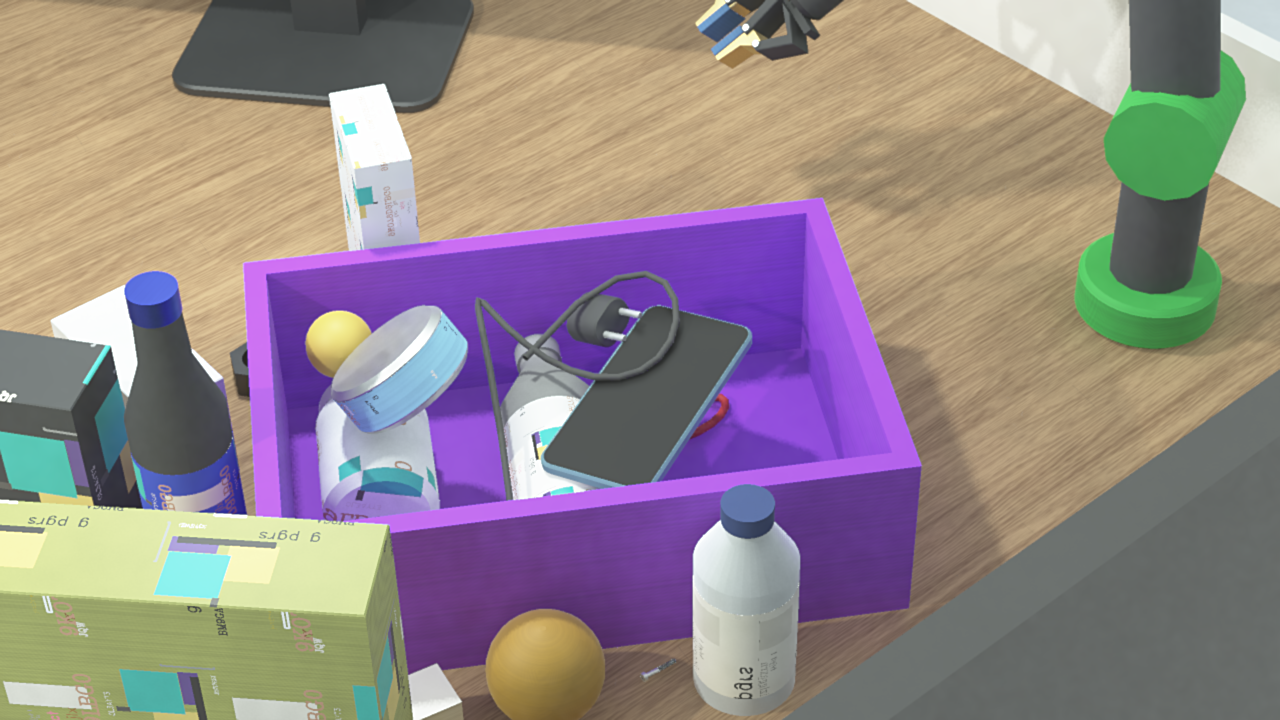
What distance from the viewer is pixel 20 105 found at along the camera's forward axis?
1828mm

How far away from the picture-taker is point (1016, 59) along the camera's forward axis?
1.852 metres

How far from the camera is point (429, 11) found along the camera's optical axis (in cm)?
190.4

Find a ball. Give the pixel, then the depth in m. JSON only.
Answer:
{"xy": [545, 667], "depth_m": 1.295}

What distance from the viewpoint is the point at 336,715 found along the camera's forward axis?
1088 millimetres

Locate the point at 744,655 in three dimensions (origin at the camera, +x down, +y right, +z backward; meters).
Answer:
(0.168, 0.059, -1.310)

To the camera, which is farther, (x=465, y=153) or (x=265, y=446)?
(x=465, y=153)

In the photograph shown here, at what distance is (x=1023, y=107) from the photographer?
1804 mm

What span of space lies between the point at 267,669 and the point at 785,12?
0.704 m

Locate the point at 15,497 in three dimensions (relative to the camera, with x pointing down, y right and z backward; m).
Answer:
(0.082, -0.374, -1.383)

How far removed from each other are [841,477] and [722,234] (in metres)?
0.247

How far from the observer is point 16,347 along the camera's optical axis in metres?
1.363

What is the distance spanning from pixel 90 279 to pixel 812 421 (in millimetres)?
536

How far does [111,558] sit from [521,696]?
0.306m

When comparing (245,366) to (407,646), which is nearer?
(407,646)

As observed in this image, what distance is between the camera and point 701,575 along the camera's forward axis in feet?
4.233

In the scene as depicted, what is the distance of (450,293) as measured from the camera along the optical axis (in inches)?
59.27

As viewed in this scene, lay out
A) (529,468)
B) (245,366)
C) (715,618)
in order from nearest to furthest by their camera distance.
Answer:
(715,618) < (529,468) < (245,366)
